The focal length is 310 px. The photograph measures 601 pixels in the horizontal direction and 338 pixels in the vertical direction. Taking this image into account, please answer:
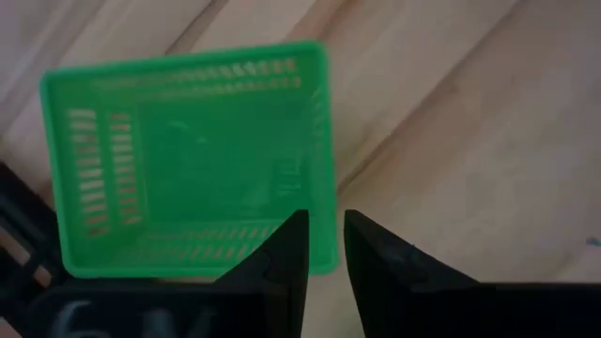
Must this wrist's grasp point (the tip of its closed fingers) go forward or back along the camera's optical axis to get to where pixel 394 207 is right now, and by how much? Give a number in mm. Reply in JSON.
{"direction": "forward", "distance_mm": 91}

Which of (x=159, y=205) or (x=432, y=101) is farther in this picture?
(x=159, y=205)

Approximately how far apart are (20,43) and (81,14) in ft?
0.17

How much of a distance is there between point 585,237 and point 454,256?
0.08 m

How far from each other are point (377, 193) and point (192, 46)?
0.515ft

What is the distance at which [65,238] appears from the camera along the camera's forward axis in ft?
0.53

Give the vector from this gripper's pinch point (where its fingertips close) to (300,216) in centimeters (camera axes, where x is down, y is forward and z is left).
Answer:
(-0.5, -1.2, 1.1)

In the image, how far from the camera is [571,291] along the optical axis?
0.116ft

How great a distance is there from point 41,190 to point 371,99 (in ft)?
0.82

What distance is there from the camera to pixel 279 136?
20.0 centimetres

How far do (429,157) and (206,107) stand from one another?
150mm

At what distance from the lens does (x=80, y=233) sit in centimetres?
17.0

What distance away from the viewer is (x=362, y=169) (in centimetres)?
20.0

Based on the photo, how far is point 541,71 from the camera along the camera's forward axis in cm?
18.1

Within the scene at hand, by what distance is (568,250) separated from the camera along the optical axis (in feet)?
0.63

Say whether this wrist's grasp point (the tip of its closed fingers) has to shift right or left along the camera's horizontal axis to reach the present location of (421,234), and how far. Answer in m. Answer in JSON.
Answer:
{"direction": "right", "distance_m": 0.069}

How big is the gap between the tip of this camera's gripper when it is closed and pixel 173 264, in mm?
102

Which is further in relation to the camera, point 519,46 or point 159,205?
point 159,205

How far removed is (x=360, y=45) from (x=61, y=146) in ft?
0.59

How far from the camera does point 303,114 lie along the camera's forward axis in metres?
0.20

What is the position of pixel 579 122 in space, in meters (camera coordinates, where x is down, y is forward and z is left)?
(-0.030, 0.183, -0.168)

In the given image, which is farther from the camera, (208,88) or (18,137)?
(18,137)

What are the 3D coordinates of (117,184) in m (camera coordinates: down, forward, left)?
(0.008, 0.199, 0.122)

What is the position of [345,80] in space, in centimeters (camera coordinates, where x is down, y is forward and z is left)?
(-5.9, 19.4, -2.7)

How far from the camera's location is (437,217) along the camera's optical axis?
0.20m
